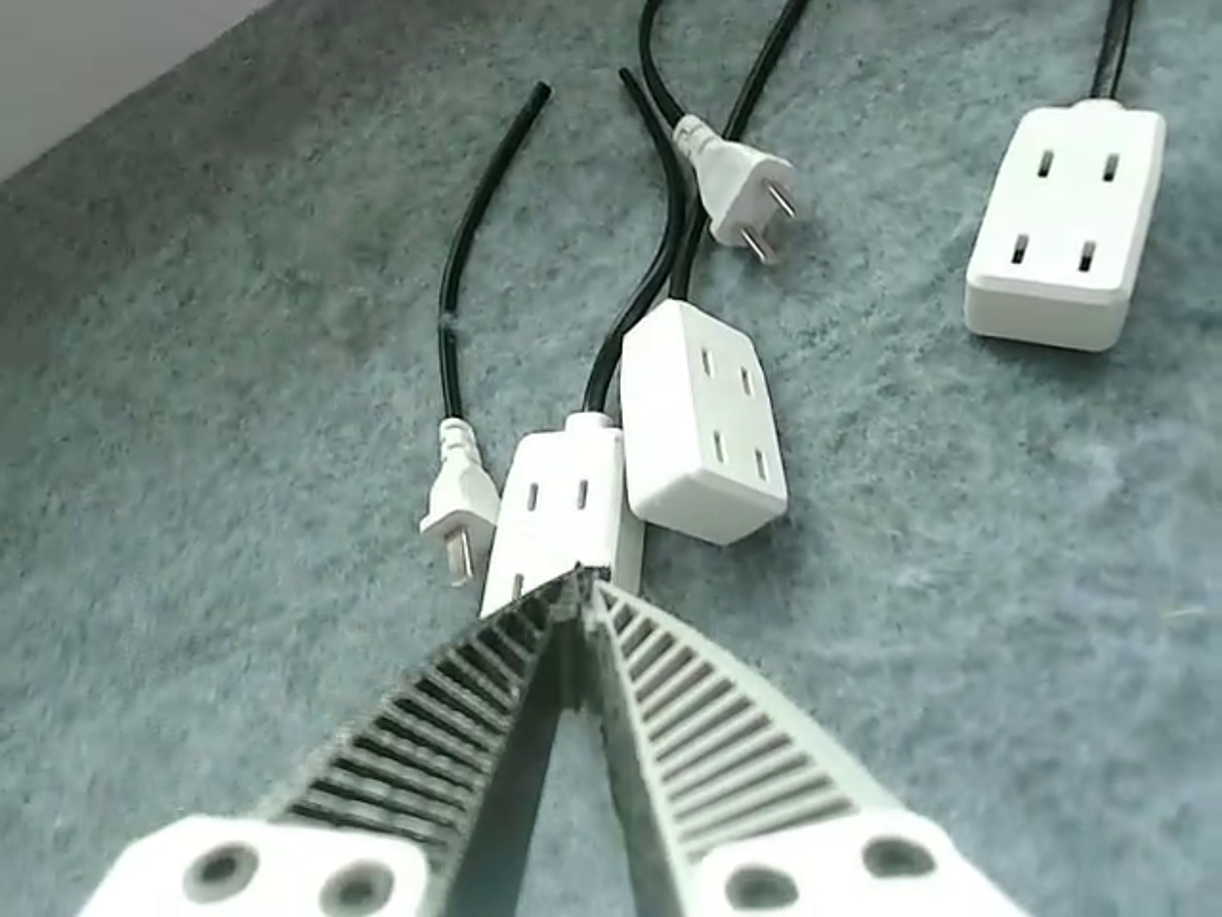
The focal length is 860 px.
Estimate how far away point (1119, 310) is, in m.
0.162
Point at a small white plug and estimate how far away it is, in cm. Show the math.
Position in the image: (745, 182)
Opposite edges: (710, 223), (747, 148)
Apparent size = √((747 - 710)² + (223 - 148)²) = 84 px
Physical size ≈ 1.9 cm
Depth = focal length × physical size / apparent size = 860 × 1.9 / 84 = 19.5 cm
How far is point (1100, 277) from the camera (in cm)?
16.1
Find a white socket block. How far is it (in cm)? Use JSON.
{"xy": [566, 516], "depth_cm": 18.6}
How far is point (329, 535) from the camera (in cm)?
23.7
